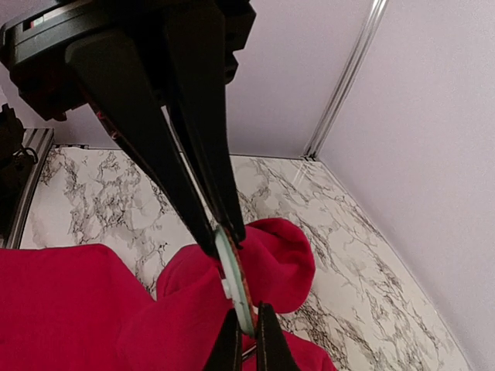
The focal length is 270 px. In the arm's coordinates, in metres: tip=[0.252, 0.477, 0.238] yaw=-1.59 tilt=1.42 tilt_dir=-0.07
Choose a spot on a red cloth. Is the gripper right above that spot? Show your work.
Red cloth: pixel (76, 312)
Going straight down, the gripper lands: below the picture
Error right in the picture ≈ -0.134 m
Error up in the picture ≈ 0.069 m
Picture right, in the arm's axes = (cos(yaw), sin(yaw)) = (cos(-1.59), sin(-1.59)) = (-0.019, -1.000)
Picture up, in the arm's axes = (-sin(yaw), cos(yaw)) = (1.000, -0.019)
Move = error right × picture right + error up × picture up = -0.134 × (-0.019, -1.000) + 0.069 × (1.000, -0.019) = (0.072, 0.133) m
Goal = tip + move = (0.252, 0.477) + (0.072, 0.133) = (0.324, 0.610) m
Distance to move = √(0.072² + 0.133²) = 0.151 m
Lined up (within 0.02 m)? 0.151 ≥ 0.02, so no
